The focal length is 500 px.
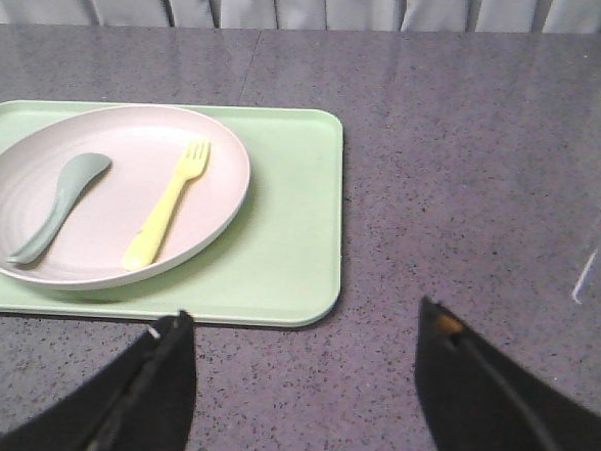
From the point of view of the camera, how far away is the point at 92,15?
0.711 metres

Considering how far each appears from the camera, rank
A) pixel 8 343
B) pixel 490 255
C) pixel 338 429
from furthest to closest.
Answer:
1. pixel 490 255
2. pixel 8 343
3. pixel 338 429

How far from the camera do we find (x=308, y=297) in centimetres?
36.1

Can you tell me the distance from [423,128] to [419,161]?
57 millimetres

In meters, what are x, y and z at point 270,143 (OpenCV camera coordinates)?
(-0.030, -0.081, 0.493)

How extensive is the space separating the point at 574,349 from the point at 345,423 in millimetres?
159

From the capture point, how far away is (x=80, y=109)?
0.537m

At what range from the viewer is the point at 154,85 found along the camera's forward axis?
0.587 metres

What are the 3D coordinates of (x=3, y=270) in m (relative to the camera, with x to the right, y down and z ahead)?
(-0.202, 0.030, 0.344)

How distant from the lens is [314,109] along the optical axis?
51.9cm

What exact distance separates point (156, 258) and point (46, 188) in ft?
0.452

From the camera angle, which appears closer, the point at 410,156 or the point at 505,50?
the point at 410,156

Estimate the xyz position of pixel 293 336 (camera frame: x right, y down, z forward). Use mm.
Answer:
(-5, 75, 340)

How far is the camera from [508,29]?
27.04 inches

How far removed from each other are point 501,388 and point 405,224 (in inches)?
13.50

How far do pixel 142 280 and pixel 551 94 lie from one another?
18.70 inches

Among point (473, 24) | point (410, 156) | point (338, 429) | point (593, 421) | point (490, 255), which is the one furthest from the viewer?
point (473, 24)

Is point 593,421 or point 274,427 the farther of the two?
point 274,427

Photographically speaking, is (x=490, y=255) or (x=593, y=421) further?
(x=490, y=255)

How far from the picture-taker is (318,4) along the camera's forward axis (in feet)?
2.231

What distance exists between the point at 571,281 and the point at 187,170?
323 mm

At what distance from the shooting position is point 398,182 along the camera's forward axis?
45.5 centimetres

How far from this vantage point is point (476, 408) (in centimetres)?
8.3
